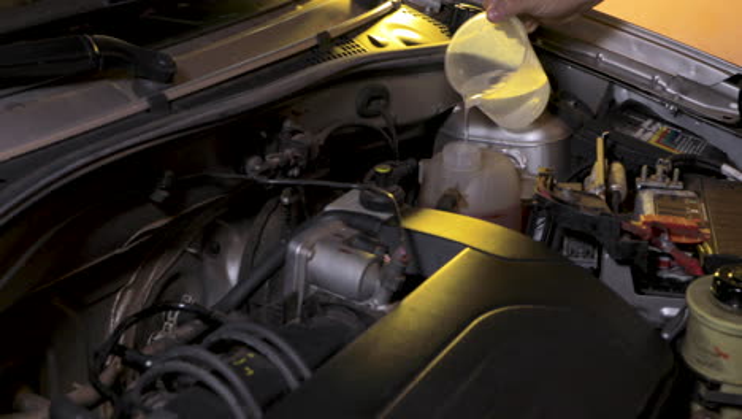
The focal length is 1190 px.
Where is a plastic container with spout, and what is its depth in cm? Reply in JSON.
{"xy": [498, 72], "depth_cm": 151.0}
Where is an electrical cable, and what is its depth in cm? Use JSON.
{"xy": [124, 327], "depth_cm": 112.3}
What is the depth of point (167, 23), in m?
1.327
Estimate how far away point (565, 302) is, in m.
1.151
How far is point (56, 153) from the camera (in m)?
1.115
